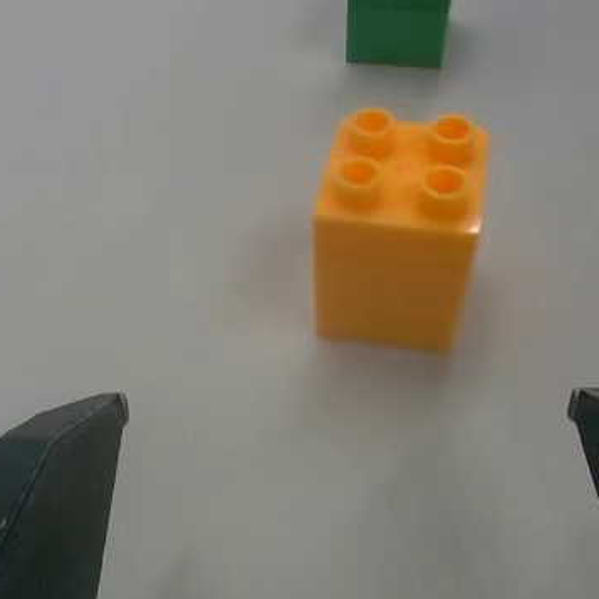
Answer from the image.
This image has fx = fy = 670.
> Is the orange-yellow cube seen at <398, 227> small enough across to fit a 0.012 m opening?
no
> What is the depth value of the orange-yellow cube seen at <398, 227>?
0.123 m from the camera.
> What does the orange-yellow cube seen at <398, 227> measure lengthwise?
My estimate is 0.047 m.
